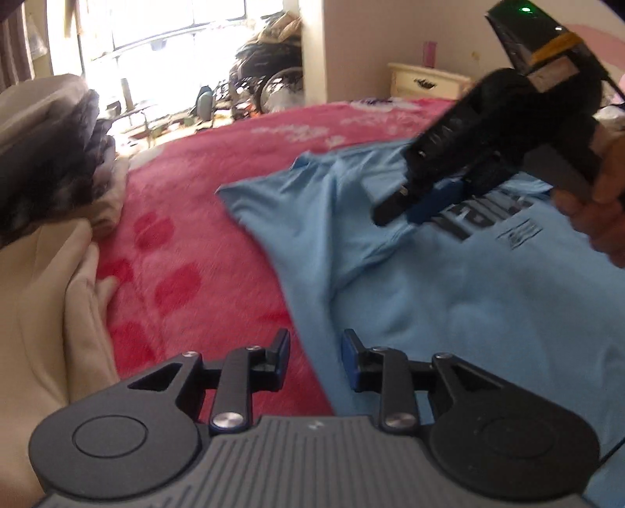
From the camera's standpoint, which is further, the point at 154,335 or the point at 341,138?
the point at 341,138

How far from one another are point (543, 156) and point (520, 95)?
0.155ft

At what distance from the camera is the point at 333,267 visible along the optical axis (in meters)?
0.215

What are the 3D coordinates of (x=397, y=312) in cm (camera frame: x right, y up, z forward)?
(5.4, -3.3, 18.5)

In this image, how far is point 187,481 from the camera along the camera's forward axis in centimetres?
3.8

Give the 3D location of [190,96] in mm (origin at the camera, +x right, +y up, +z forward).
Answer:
(-1282, 1698, 2422)

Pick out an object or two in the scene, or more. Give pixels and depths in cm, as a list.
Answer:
- blue T-shirt (468, 293): 18.9 cm
- red blanket (203, 218): 28.6 cm

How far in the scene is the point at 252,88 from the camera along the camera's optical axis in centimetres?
178.5

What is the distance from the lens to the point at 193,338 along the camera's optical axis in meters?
0.180

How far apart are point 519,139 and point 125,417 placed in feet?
0.698

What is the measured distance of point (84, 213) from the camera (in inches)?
9.24

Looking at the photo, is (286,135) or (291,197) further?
(286,135)

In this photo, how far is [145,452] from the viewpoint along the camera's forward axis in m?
0.042

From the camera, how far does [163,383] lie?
0.249ft

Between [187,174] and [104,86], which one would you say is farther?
[104,86]

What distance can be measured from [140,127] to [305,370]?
2936 millimetres

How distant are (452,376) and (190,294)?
0.192 m

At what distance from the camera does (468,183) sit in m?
0.216
